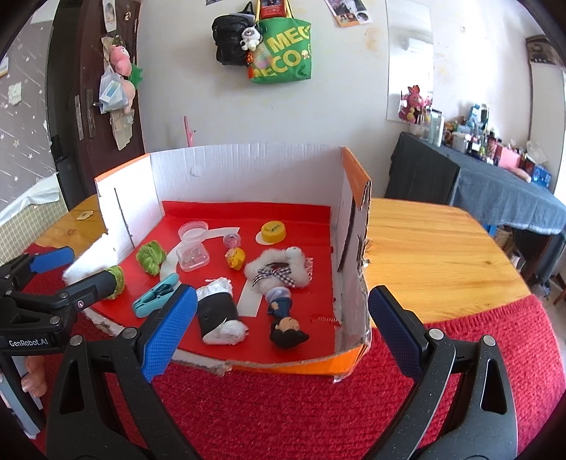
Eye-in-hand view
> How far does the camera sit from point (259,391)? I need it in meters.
0.12 meters
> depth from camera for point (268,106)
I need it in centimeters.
116 centimeters
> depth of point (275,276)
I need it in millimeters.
194 millimeters
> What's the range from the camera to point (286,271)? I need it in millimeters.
196 millimeters
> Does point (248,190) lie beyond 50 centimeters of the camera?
No
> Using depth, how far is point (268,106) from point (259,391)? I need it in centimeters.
133 centimeters
